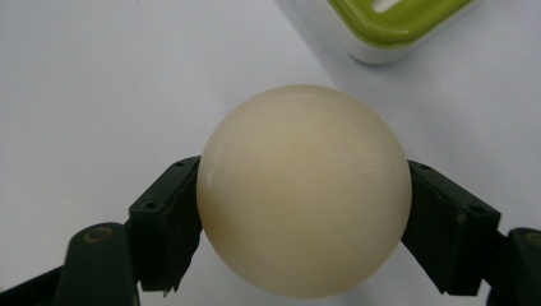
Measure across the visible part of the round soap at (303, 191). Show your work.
Physical span: about 6.2 cm
Endpoints: (197, 191), (410, 191)
Span in the image = 410 - 197 = 213 px
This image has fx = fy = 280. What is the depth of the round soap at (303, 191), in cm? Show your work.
Distance from the camera = focal length * physical span / span in the image = 280 * 6.2 / 213 = 8.2 cm
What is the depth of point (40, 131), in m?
0.169
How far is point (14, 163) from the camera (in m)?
0.169
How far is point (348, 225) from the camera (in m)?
0.075
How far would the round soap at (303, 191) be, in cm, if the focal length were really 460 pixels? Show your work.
Distance from the camera = focal length * physical span / span in the image = 460 * 6.2 / 213 = 13.4 cm
